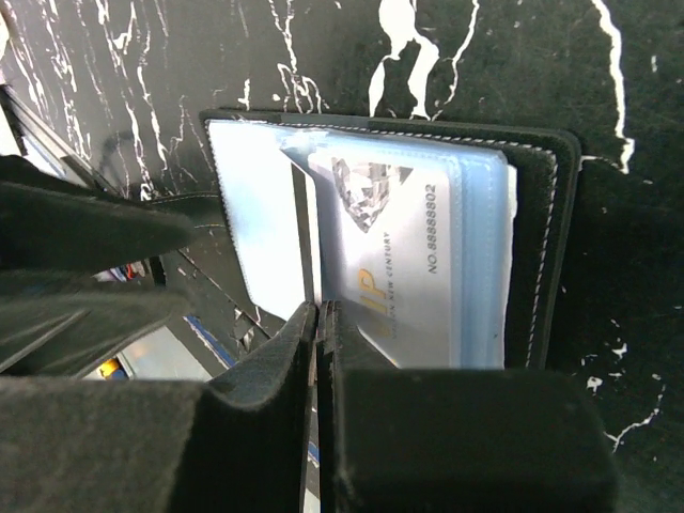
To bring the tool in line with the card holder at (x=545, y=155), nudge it right.
